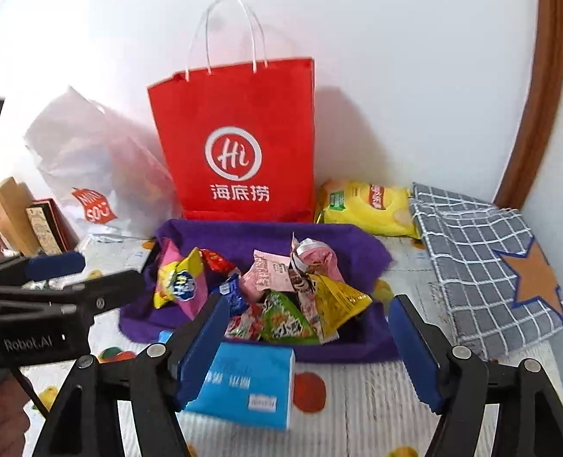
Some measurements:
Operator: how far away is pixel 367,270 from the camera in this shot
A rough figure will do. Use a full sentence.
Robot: The distance from the camera to pixel 367,270 is 357 millimeters.
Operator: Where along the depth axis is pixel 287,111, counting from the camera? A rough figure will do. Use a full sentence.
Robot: Pixel 287,111 appears at a camera distance of 305 millimeters.
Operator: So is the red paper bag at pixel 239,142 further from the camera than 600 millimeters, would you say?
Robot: No.
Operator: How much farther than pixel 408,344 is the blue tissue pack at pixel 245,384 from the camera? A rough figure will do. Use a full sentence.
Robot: Relative to the camera, the blue tissue pack at pixel 245,384 is deeper than pixel 408,344 by 143 millimeters.
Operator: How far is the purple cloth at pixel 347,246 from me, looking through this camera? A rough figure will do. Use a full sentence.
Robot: The distance from the camera to the purple cloth at pixel 347,246 is 402 millimeters.
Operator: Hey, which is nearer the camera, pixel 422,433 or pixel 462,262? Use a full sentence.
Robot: Of the two, pixel 422,433 and pixel 462,262, the one nearest the camera is pixel 422,433.
